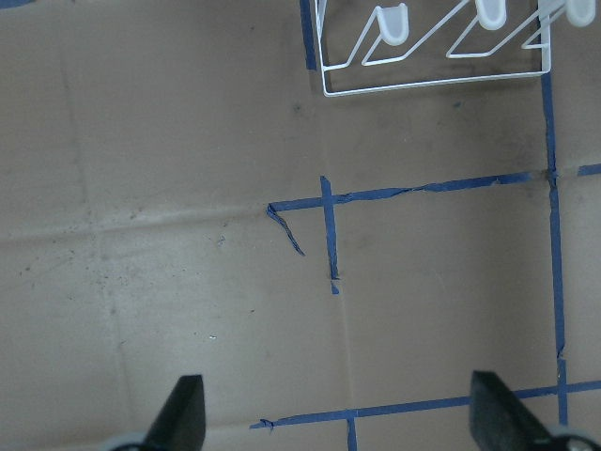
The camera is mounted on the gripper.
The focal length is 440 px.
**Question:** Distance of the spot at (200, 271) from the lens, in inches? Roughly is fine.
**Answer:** 18 in

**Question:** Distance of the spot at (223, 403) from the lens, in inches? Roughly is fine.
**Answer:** 19 in

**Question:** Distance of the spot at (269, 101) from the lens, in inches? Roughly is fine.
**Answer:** 18 in

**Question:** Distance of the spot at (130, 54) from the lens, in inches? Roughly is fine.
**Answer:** 18 in

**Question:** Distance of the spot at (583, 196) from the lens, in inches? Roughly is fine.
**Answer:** 18 in

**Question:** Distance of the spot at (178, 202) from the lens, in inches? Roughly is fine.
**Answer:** 18 in

